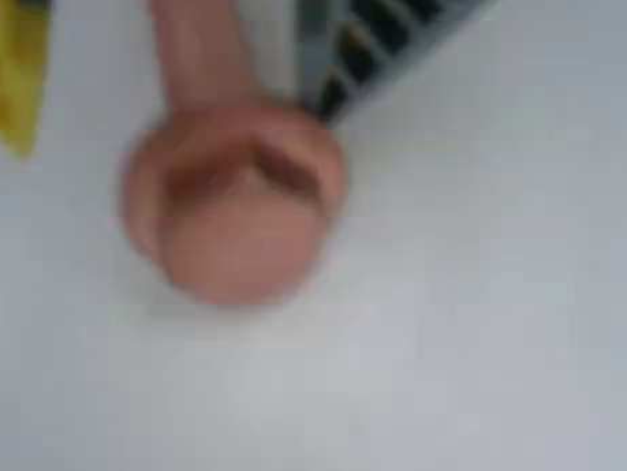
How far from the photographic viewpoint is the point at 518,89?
0.20 metres

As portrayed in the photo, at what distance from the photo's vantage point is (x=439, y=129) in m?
0.18

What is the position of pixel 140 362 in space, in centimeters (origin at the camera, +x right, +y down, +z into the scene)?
(-4.4, 3.2, 15.3)

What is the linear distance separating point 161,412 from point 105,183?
6.4 centimetres

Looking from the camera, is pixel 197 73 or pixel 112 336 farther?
pixel 112 336

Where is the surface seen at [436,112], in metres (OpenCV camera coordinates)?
(0.035, -0.035, 0.180)

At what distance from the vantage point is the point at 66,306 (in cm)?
13.9

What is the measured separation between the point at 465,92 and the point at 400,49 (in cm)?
10.3

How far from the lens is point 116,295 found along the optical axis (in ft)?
0.47

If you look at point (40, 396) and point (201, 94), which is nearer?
point (201, 94)

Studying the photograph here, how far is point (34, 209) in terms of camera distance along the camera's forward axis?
129 millimetres

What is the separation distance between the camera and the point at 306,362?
182 mm

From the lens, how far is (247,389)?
0.17 metres

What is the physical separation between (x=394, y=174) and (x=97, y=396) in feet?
0.33

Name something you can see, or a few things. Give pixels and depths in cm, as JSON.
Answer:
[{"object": "copper bolt", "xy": [234, 213], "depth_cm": 9.6}]

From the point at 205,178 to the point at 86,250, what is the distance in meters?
0.05

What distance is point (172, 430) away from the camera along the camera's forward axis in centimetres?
16.4
